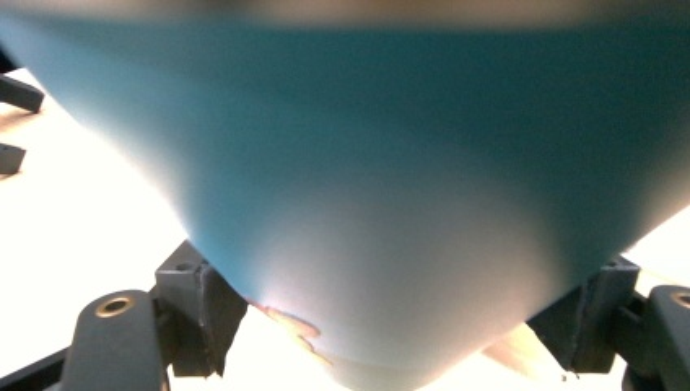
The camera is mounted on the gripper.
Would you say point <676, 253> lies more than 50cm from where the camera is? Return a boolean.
False
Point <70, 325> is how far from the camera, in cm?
18.5
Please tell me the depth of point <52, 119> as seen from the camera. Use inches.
12.5
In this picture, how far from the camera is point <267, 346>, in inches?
6.8
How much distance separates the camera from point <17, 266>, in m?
0.212
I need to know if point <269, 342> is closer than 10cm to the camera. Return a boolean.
False
